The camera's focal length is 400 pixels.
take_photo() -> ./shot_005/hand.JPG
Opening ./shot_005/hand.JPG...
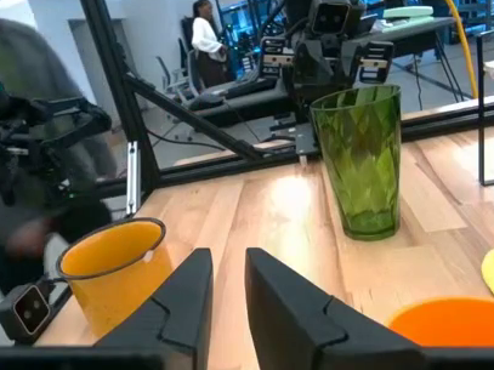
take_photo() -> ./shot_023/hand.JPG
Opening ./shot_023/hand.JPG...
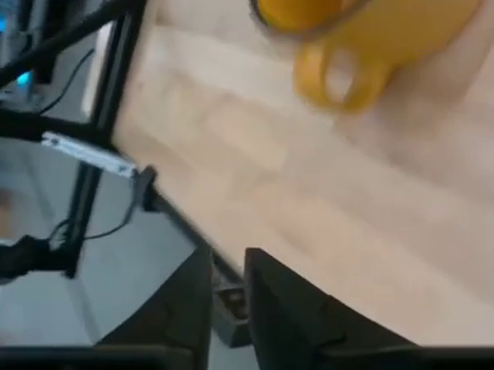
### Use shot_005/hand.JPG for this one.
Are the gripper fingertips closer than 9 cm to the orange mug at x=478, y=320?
No

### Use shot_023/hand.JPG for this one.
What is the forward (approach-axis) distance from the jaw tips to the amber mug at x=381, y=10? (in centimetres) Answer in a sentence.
That'd be 12.5 cm.

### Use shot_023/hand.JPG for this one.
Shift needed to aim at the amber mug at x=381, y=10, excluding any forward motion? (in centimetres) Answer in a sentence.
Jog 8.4 cm to the right and 7.4 cm up.

